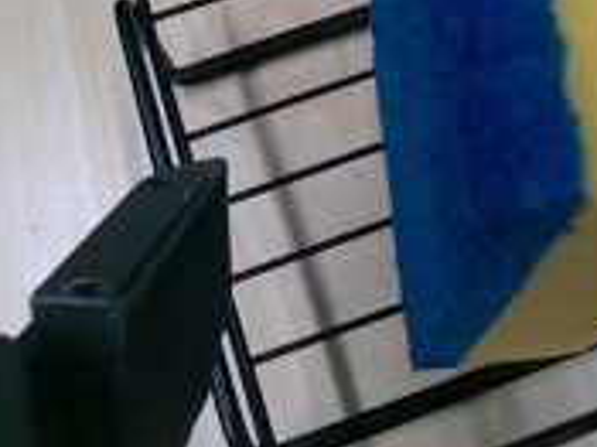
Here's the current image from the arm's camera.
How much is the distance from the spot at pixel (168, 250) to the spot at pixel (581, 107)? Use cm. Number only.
4.7

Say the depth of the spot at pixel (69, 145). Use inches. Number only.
8.6

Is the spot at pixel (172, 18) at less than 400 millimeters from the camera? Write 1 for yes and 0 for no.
1

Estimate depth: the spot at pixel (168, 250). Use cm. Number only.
8.0

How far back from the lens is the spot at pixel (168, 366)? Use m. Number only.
0.081

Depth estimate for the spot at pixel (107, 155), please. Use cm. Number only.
21.5

